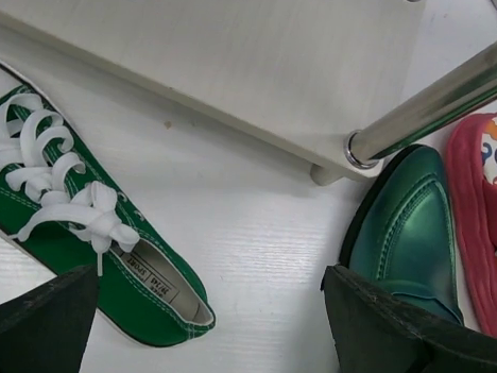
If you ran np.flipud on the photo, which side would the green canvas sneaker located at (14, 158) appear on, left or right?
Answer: left
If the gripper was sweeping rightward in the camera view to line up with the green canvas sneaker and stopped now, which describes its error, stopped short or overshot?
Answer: overshot
